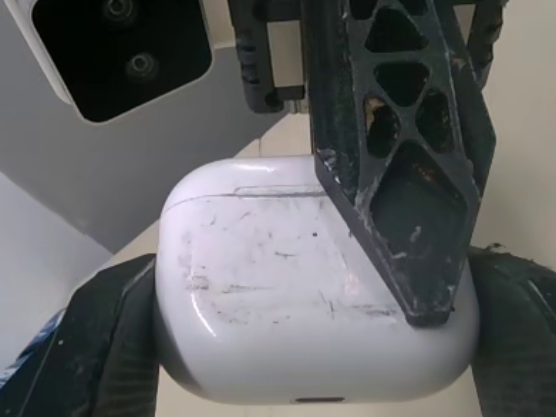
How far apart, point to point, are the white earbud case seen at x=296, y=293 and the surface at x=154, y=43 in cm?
9.2 centimeters.
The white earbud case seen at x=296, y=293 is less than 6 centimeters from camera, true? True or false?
False.
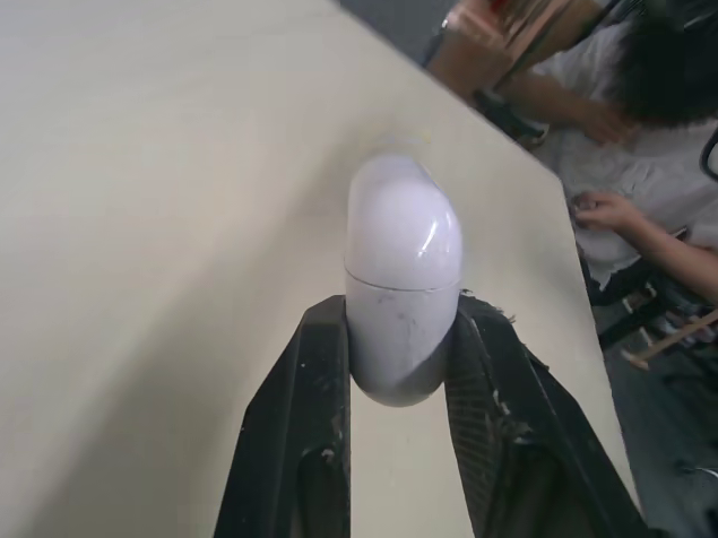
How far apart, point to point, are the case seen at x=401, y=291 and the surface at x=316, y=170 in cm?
23.0 centimeters.
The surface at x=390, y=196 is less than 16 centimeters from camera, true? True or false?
True.
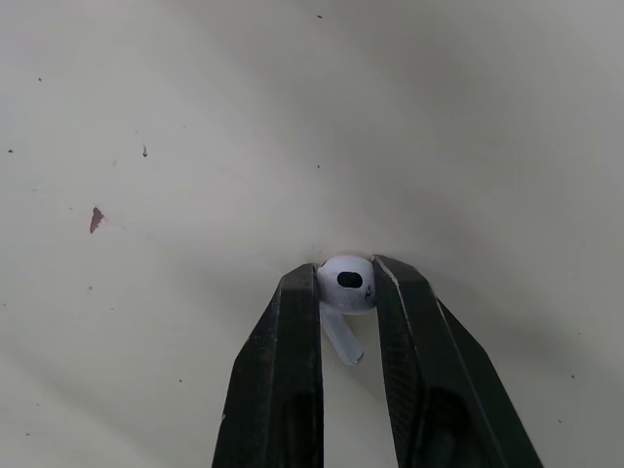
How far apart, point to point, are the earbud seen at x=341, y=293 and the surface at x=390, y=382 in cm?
2.7 centimeters.
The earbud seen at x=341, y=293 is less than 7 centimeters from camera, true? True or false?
False.
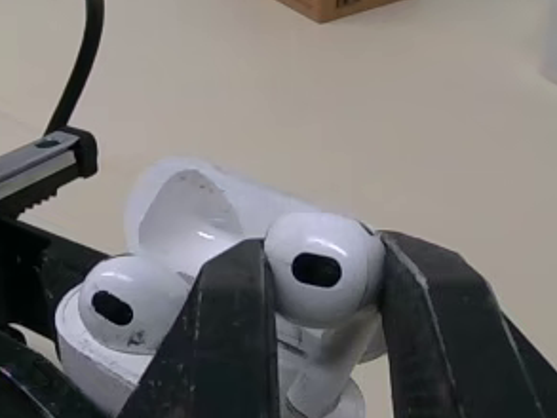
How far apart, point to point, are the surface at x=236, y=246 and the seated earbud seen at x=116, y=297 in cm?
2.2 centimeters.
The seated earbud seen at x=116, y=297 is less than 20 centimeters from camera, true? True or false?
True.
